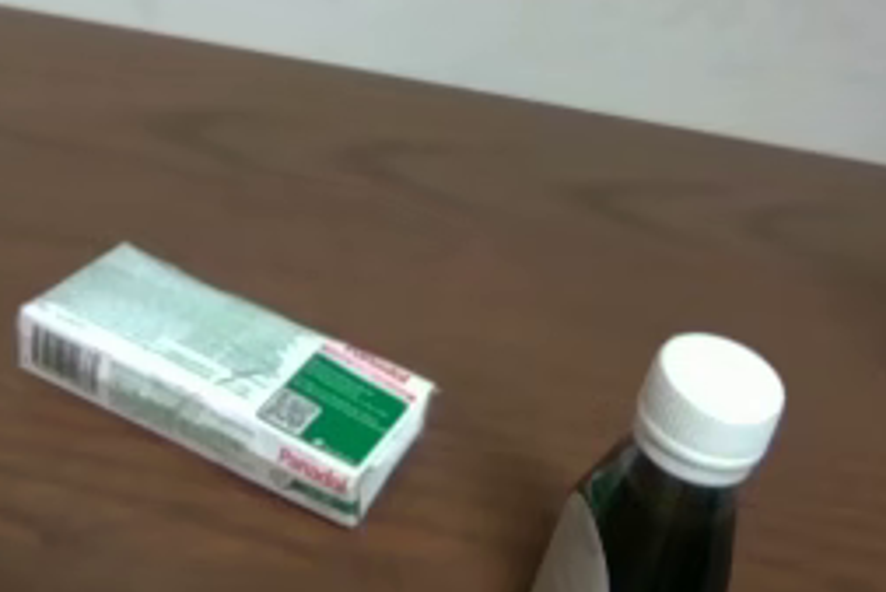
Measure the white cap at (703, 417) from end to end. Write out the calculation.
Physical size: about 3.4 cm
Endpoints: (675, 475), (741, 343)
Apparent size = sqrt((741 - 675)^2 + (475 - 343)^2) = 148 px
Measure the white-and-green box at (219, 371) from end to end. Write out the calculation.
Physical size: about 12.1 cm
Endpoints: (55, 290), (397, 459)
Apparent size = sqrt((397 - 55)^2 + (459 - 290)^2) = 381 px
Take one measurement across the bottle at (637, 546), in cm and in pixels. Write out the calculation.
Physical size: about 4.2 cm
Endpoints: (562, 517), (725, 580)
Apparent size = sqrt((725 - 562)^2 + (580 - 517)^2) = 175 px
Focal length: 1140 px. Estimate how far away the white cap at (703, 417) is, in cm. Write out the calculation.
Distance from the camera = focal length * physical size / apparent size = 1140 * 3.4 / 148 = 26.2 cm
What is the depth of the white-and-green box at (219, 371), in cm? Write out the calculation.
Distance from the camera = focal length * physical size / apparent size = 1140 * 12.1 / 381 = 36.2 cm
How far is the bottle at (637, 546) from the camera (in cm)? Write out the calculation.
Distance from the camera = focal length * physical size / apparent size = 1140 * 4.2 / 175 = 27.4 cm
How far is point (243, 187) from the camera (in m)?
0.489
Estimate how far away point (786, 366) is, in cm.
47.2
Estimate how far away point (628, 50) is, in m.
0.625
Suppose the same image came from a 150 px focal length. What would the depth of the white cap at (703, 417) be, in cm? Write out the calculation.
Distance from the camera = focal length * physical size / apparent size = 150 * 3.4 / 148 = 3.4 cm
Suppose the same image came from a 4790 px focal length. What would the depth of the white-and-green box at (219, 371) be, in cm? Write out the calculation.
Distance from the camera = focal length * physical size / apparent size = 4790 * 12.1 / 381 = 152.1 cm
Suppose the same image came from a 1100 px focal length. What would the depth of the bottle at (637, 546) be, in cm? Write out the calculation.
Distance from the camera = focal length * physical size / apparent size = 1100 * 4.2 / 175 = 26.4 cm
